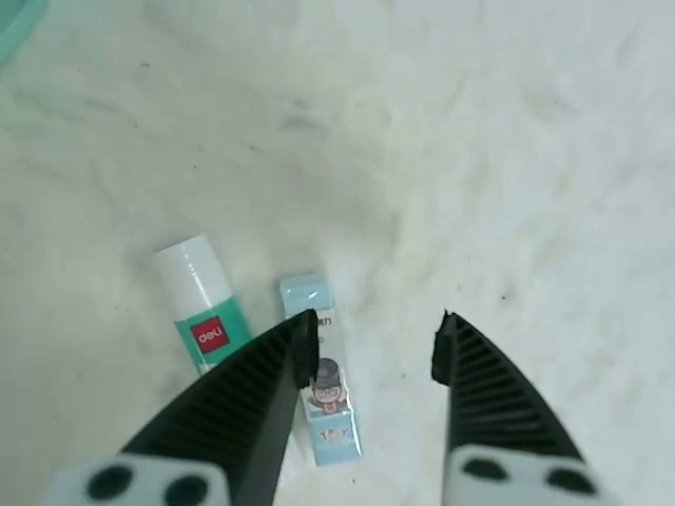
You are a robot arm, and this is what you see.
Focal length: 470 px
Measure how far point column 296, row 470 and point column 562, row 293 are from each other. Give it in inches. Roughly 4.5 inches
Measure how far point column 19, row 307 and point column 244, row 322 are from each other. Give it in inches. Roughly 2.9 inches
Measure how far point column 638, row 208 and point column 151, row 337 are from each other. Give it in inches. Roughly 6.8 inches
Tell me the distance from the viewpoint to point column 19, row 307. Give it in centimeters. Roughly 15.7 centimeters
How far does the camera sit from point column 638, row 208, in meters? Roughly 0.167 meters
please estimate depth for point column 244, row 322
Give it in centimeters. Roughly 15.8 centimeters
